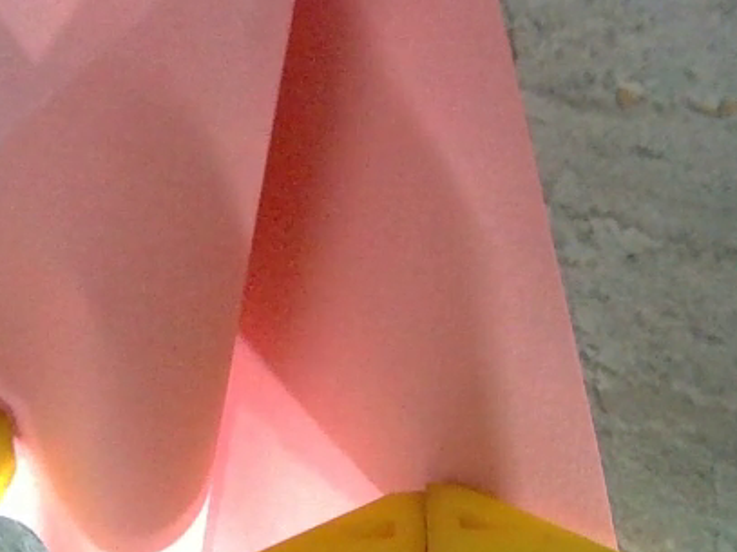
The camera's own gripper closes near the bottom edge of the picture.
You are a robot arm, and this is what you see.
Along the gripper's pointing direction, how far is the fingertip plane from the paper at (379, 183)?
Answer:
Only counting the approach direction, the paper at (379, 183) is forward of the fingertip plane by 0.3 inches.
